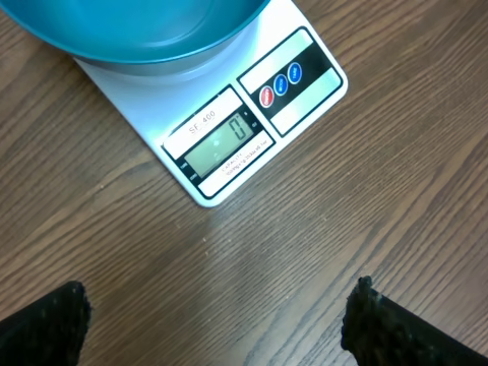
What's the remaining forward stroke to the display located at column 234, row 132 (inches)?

6.4 in

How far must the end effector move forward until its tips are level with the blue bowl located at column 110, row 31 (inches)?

6.4 in

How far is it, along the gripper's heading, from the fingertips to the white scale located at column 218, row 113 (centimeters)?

16.6 cm

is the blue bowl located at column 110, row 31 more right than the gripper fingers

no

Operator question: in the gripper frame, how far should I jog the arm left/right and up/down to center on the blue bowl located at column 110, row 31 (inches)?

left by 2.9 in, up by 2.7 in

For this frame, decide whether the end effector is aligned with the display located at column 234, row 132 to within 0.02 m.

yes

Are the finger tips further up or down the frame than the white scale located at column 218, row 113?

down

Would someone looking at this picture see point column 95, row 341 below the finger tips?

yes

